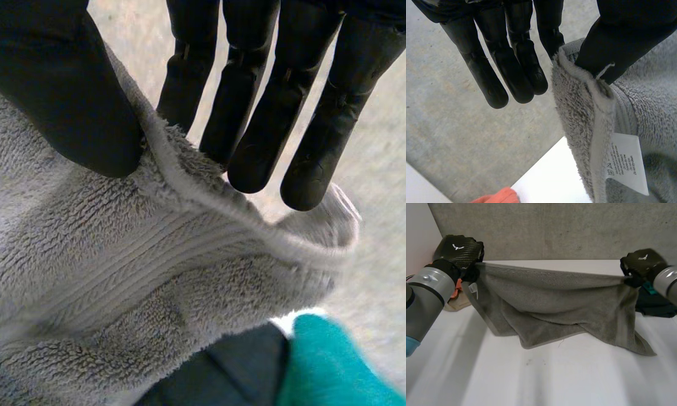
How distant is the point at (510, 152) from the point at (548, 178)?
(A) 11.5 centimetres
(B) 34.0 centimetres
(C) 19.8 centimetres
(C) 19.8 centimetres
Quick one: depth of the point at (445, 134)?
(A) 27.3 centimetres
(B) 59.2 centimetres
(B) 59.2 centimetres
Distance from the point at (423, 187) to the point at (433, 176)?
(A) 5.5 centimetres
(B) 22.6 centimetres
(C) 11.2 centimetres
(D) 45.7 centimetres
(A) 5.5 centimetres
If I'm looking through this camera, how far away is the point at (423, 187)?
(A) 115.7 centimetres
(B) 251.4 centimetres
(C) 53.2 centimetres
(D) 546.5 centimetres
(C) 53.2 centimetres
What's the depth of the point at (548, 178) in this frame?
(A) 202.2 centimetres
(B) 103.3 centimetres
(C) 27.0 centimetres
(D) 52.8 centimetres
(D) 52.8 centimetres
How far is the point at (445, 134) away from the point at (455, 59)?
(A) 27.0 centimetres
(B) 59.1 centimetres
(A) 27.0 centimetres
Compute the depth of the point at (433, 176) in camera coordinates.
(A) 16.0 centimetres
(B) 58.6 centimetres
(C) 30.7 centimetres
(D) 8.4 centimetres
(B) 58.6 centimetres
